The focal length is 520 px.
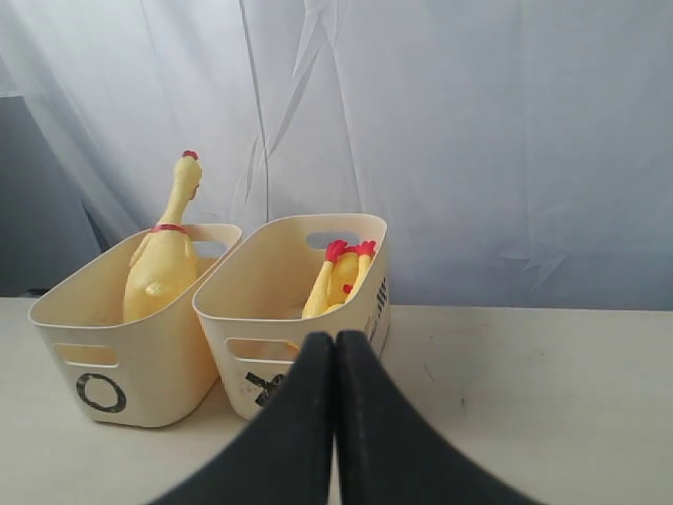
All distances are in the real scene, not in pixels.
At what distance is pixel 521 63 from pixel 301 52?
0.946ft

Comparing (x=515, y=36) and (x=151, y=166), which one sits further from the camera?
(x=151, y=166)

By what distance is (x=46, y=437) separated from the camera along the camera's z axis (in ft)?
1.927

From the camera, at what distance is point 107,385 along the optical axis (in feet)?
1.770

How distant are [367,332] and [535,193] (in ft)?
1.112

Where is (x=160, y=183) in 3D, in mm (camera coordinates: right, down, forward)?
(-304, -82, 907)

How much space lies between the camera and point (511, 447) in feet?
1.561

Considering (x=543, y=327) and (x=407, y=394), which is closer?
(x=407, y=394)

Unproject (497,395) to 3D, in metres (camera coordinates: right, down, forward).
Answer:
(0.168, 0.169, 0.538)

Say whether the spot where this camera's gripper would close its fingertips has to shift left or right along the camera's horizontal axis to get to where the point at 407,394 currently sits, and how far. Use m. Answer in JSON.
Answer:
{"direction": "right", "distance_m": 0.078}

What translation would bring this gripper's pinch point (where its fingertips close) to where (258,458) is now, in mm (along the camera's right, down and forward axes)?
(-10, -2, -51)

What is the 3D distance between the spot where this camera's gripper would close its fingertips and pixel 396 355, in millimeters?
517

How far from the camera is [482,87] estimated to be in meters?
0.673

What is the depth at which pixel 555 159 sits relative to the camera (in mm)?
689

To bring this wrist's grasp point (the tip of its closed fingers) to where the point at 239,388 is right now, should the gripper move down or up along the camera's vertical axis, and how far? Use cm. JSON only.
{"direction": "down", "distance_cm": 12.8}

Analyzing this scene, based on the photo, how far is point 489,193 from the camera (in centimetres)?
73.6

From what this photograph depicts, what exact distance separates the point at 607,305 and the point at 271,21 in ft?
2.055

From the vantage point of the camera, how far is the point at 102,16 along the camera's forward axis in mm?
780

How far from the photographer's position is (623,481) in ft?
1.408

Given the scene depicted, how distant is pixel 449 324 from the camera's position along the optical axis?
659mm

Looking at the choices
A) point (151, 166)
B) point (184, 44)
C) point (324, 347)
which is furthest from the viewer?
point (151, 166)

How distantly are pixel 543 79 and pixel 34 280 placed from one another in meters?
1.184

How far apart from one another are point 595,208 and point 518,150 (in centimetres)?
13.1

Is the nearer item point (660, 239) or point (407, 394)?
point (407, 394)

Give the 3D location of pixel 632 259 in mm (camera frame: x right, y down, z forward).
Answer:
(410, 39, 722)

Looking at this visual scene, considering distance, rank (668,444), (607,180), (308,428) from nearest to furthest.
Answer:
1. (308,428)
2. (668,444)
3. (607,180)

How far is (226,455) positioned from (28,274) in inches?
53.86
